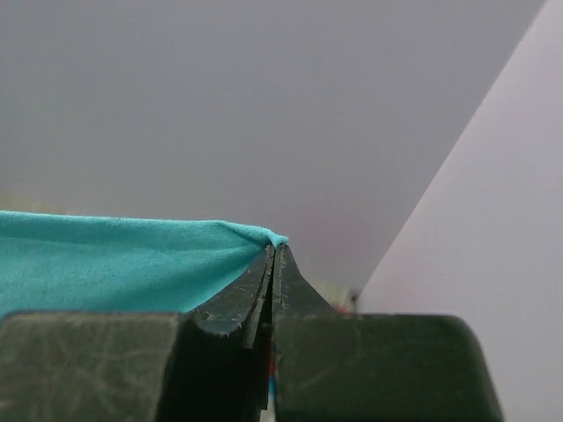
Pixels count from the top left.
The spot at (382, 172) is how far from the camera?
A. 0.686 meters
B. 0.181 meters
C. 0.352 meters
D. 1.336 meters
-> A. 0.686 meters
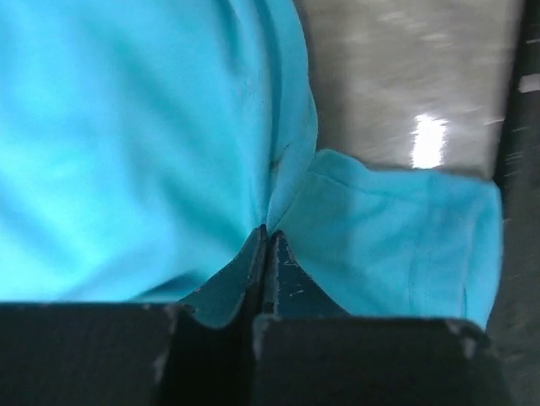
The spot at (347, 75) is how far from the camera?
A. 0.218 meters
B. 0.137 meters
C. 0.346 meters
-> B. 0.137 meters
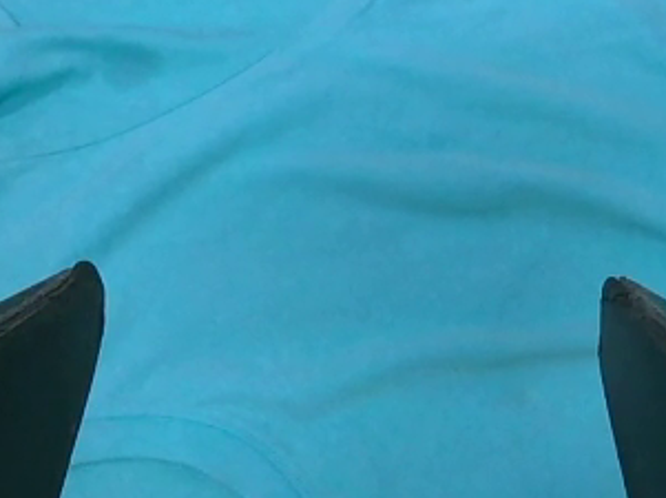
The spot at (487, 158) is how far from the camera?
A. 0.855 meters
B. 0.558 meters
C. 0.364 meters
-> C. 0.364 meters
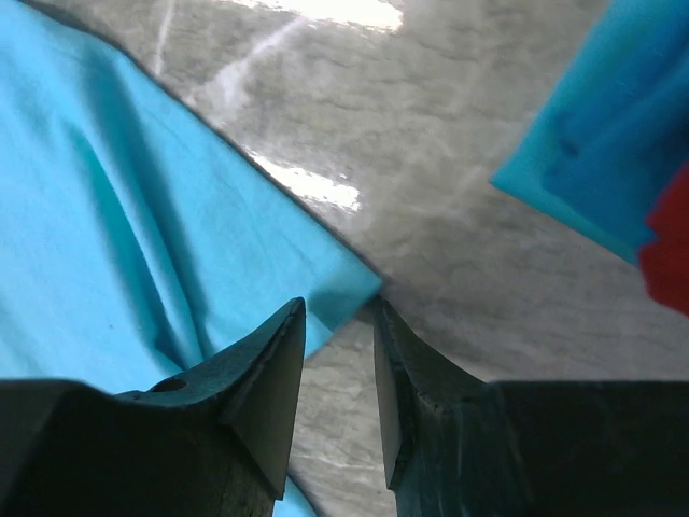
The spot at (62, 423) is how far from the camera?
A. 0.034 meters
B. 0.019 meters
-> A. 0.034 meters
